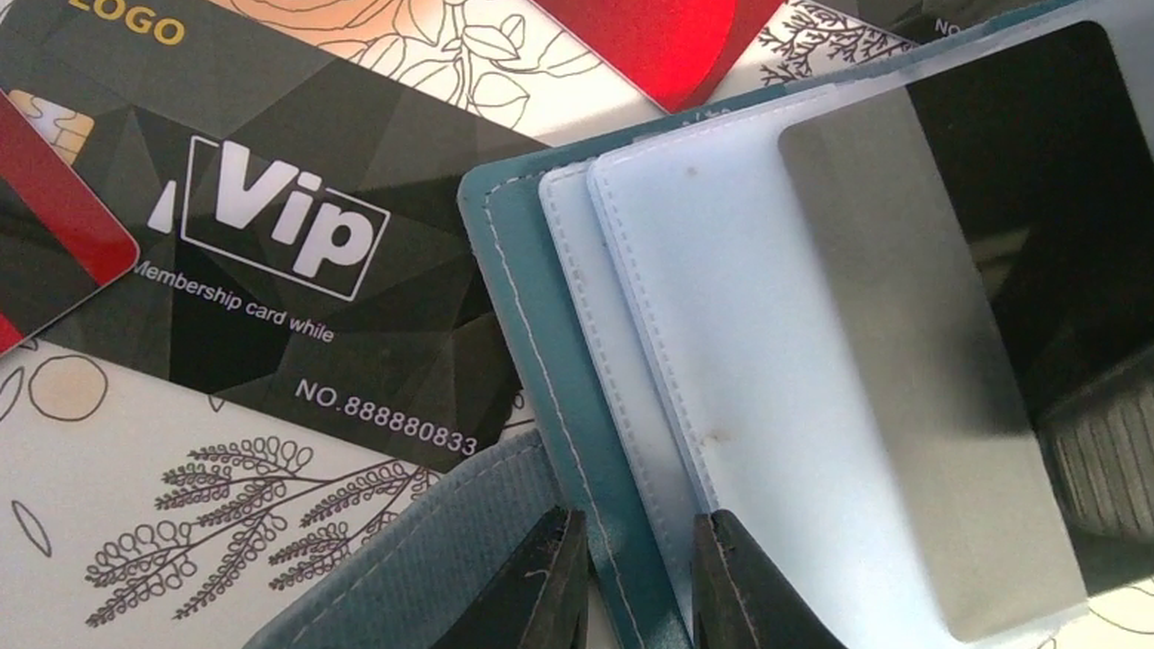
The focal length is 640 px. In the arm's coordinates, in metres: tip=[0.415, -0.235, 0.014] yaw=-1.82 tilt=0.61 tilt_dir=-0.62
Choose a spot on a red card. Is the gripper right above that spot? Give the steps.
Red card: at (67, 248)
Going straight down, the gripper lands at: (643, 545)
Offset right in the image ≈ -0.080 m
Offset up in the image ≈ 0.044 m
Image right, in the arm's axes = (cos(yaw), sin(yaw)) = (cos(-1.82), sin(-1.82)) = (-0.247, -0.969)
Image up, in the arm's axes = (-sin(yaw), cos(yaw)) = (0.969, -0.247)
Move = offset right · image right + offset up · image up = -0.080 · (-0.247, -0.969) + 0.044 · (0.969, -0.247) = (0.062, 0.067) m
Goal = tip + move = (0.415, -0.235) + (0.062, 0.067) = (0.477, -0.168) m
Distance to move = √(0.062² + 0.067²) = 0.091 m
Lined up (within 0.02 m)? 0.091 ≥ 0.02, so no
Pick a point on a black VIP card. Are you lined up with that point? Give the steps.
Black VIP card: at (273, 163)
Going straight down, the gripper lands at: (643, 545)
Offset right in the image ≈ -0.055 m
Offset up in the image ≈ 0.057 m
Image right, in the arm's axes = (cos(yaw), sin(yaw)) = (cos(-1.82), sin(-1.82)) = (-0.247, -0.969)
Image up, in the arm's axes = (-sin(yaw), cos(yaw)) = (0.969, -0.247)
Move = offset right · image right + offset up · image up = -0.055 · (-0.247, -0.969) + 0.057 · (0.969, -0.247) = (0.069, 0.039) m
Goal = tip + move = (0.415, -0.235) + (0.069, 0.039) = (0.484, -0.196) m
Distance to move = √(0.069² + 0.039²) = 0.079 m
Lined up (within 0.02 m)? 0.079 ≥ 0.02, so no
